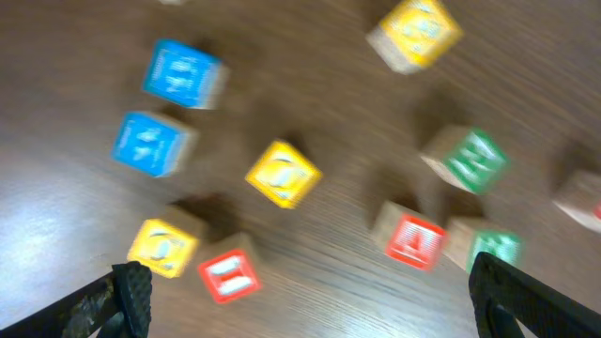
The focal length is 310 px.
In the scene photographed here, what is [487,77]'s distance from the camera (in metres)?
0.209

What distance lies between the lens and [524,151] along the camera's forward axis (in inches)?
8.64

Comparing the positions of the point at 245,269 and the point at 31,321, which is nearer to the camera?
the point at 31,321

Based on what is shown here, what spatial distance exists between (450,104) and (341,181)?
0.303 feet

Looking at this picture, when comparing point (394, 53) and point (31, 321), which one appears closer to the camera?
point (31, 321)

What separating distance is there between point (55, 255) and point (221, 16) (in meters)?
0.202

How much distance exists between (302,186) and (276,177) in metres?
0.017

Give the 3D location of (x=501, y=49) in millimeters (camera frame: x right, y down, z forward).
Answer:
(137, -82, 206)

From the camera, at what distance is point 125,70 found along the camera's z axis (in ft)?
0.641

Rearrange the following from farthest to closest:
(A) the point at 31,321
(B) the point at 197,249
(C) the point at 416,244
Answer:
(B) the point at 197,249 > (C) the point at 416,244 > (A) the point at 31,321

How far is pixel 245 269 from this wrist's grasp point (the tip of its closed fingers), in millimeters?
107

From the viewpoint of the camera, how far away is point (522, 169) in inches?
8.72

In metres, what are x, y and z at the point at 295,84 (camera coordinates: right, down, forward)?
(-0.004, -0.056, 0.203)

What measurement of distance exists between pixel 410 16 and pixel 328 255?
16.5cm

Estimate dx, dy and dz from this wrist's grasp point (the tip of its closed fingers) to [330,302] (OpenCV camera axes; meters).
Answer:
(0.023, 0.068, 0.137)

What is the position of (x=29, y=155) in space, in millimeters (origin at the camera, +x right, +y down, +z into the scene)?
(-181, -9, 201)

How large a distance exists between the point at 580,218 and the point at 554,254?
1.44 inches

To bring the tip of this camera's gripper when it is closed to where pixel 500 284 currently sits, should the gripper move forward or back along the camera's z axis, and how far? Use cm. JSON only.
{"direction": "back", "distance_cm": 2.0}

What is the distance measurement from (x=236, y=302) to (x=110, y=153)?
0.139m

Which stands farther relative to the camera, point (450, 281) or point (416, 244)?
point (450, 281)

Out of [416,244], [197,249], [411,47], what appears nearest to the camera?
[411,47]

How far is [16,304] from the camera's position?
219 millimetres

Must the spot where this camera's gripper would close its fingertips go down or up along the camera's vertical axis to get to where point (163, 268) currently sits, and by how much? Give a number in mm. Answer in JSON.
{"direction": "down", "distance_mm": 28}

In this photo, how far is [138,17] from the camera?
190 millimetres

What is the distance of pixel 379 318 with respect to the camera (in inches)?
9.33

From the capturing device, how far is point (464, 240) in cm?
20.5

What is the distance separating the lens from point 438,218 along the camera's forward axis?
0.737 ft
